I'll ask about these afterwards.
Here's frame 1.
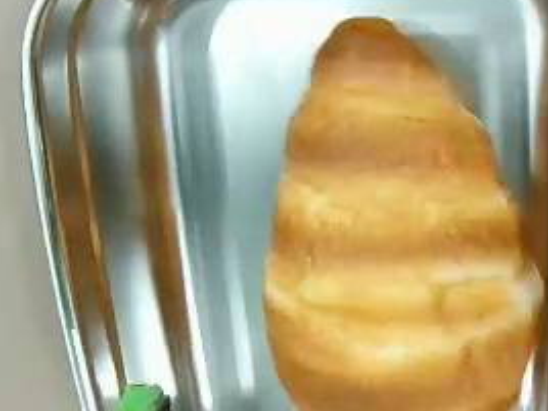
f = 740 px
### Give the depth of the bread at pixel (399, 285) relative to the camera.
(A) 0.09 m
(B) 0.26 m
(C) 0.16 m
C

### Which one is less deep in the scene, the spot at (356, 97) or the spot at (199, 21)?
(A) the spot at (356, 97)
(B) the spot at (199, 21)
A

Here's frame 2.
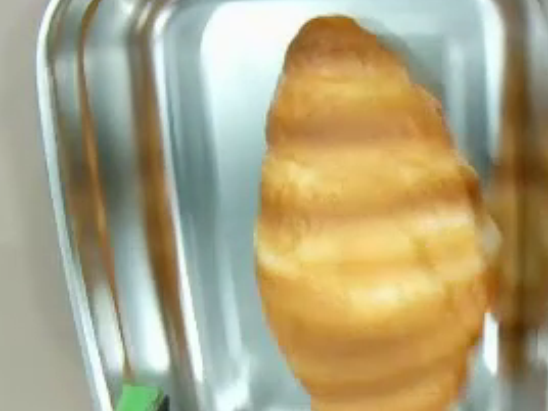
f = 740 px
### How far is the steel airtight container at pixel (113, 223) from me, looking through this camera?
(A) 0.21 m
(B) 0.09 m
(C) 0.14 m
A

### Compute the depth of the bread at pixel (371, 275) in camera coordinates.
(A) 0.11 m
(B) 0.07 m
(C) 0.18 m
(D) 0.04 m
C

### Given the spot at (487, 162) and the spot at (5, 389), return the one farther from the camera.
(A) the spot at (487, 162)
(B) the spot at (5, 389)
B

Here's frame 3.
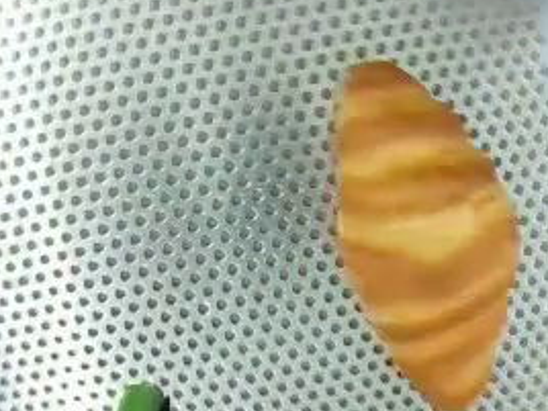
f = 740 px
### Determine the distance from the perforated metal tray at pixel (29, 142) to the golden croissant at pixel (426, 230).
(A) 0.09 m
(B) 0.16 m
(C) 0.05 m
B

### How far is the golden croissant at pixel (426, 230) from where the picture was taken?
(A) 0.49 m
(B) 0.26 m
B

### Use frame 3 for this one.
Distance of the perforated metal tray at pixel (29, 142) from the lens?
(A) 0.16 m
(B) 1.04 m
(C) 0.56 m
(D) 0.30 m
D

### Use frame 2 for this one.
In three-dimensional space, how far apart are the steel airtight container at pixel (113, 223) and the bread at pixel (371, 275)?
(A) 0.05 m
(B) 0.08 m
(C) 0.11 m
B

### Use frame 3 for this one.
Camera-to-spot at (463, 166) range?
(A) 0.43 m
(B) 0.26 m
B

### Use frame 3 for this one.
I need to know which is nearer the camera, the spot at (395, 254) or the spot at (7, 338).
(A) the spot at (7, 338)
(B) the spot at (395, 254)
B

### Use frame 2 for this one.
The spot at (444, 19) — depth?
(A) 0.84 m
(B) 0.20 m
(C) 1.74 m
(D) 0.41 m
B

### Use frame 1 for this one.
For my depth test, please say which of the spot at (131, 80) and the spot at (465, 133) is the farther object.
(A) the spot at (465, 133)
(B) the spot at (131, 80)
B

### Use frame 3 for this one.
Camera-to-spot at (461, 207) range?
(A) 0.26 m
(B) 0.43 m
A

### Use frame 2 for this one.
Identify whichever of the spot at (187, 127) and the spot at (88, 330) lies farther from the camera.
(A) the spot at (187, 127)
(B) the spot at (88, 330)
A

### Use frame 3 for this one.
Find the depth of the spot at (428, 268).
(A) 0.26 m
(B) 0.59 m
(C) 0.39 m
A

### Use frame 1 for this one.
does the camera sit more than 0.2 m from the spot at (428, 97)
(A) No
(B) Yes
A

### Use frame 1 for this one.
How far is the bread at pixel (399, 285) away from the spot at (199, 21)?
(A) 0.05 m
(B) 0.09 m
B

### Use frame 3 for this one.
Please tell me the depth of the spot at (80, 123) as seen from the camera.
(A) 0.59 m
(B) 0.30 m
B

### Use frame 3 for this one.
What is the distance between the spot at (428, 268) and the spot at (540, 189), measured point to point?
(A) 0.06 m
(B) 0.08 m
B

